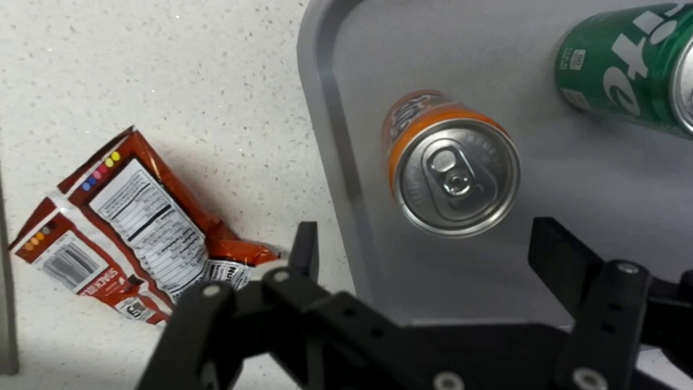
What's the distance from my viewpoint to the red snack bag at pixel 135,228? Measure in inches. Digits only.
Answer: 9.8
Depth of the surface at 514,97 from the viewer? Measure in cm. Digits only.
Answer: 26.0
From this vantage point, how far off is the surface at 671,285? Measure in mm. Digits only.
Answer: 118
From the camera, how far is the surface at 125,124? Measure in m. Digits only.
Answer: 0.279
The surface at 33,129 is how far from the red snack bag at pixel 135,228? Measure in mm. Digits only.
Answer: 118
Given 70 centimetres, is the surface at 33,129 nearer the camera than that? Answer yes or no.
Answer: Yes
